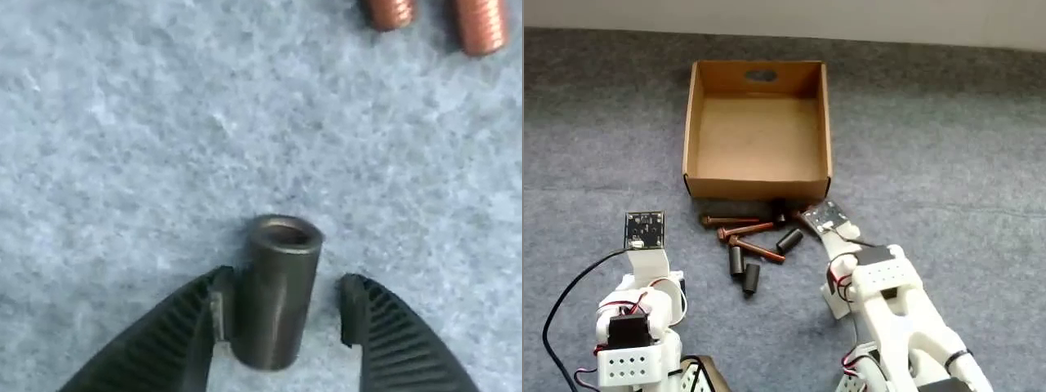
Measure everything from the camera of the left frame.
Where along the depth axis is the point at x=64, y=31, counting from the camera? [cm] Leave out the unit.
9
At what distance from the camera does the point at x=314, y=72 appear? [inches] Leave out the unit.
4
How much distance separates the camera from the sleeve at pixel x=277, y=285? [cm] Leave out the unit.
10
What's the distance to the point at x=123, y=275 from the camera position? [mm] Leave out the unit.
118
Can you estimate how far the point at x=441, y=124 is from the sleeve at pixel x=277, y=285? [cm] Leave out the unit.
5
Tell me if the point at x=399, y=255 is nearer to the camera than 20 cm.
Yep
